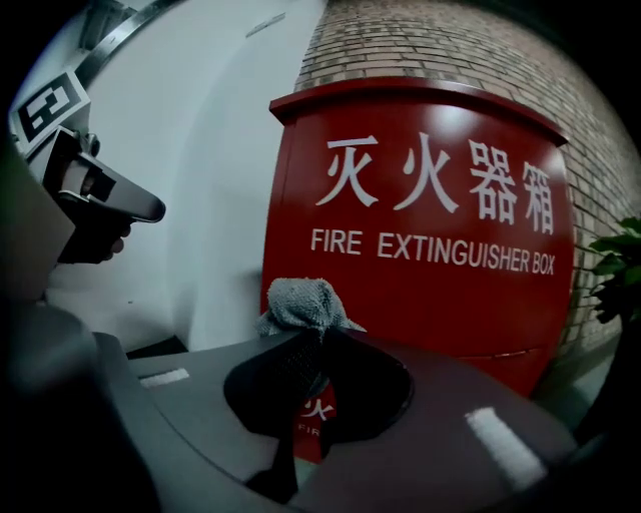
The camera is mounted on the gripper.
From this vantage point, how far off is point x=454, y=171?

About 84mm.

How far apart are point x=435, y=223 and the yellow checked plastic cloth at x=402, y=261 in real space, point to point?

I don't see a yellow checked plastic cloth.

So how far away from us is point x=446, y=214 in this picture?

Roughly 89mm.

